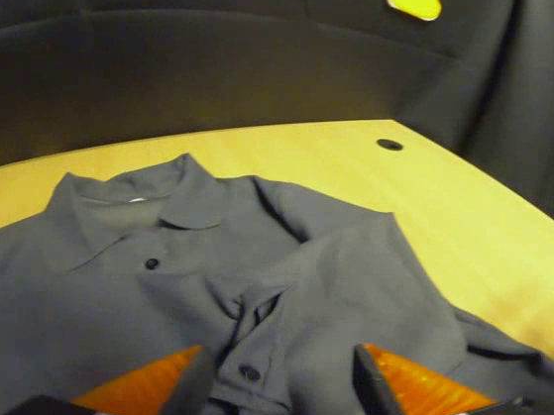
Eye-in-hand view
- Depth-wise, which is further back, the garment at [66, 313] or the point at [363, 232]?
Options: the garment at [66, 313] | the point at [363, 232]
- the point at [363, 232]
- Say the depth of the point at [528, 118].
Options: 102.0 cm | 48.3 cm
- 48.3 cm
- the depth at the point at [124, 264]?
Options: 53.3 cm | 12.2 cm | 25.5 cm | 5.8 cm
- 25.5 cm
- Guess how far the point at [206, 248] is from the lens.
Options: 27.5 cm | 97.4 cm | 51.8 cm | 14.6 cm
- 27.5 cm
